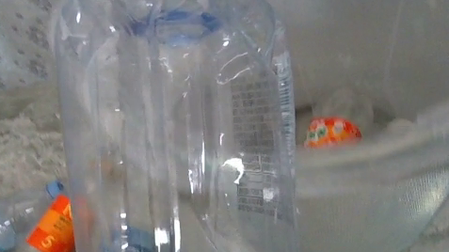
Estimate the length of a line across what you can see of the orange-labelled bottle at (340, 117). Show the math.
Physical size ≈ 6.8 cm
Edge pixels: (313, 117), (373, 117)
Apparent size = 373 − 313 = 60 px
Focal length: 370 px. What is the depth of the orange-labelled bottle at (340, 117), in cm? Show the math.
Distance from the camera = focal length × physical size ÷ apparent size = 370 × 6.8 ÷ 60 = 41.9 cm
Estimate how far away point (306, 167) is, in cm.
14.7
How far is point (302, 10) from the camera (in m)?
0.344
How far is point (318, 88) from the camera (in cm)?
43.2
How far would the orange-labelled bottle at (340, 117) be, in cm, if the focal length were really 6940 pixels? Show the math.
Distance from the camera = focal length × physical size ÷ apparent size = 6940 × 6.8 ÷ 60 = 786.5 cm
